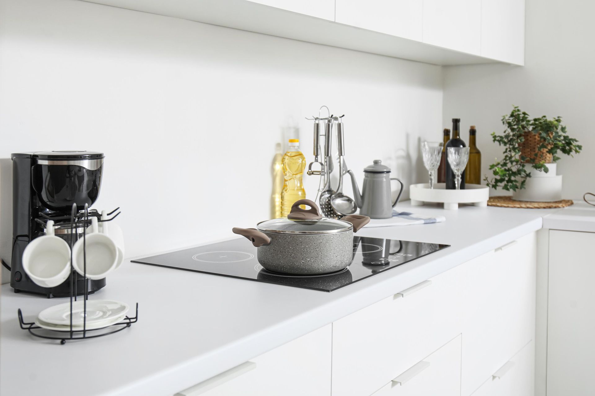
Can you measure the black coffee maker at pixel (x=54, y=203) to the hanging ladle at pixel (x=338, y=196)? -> 1.11 metres.
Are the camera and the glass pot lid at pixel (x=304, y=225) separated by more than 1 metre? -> Yes.
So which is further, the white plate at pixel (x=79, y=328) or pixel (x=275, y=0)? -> Pixel (x=275, y=0).
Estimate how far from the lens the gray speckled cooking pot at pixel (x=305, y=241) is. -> 1.80 metres.
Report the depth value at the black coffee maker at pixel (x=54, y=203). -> 1.72 metres.
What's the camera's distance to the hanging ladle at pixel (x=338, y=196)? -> 2.64 metres.
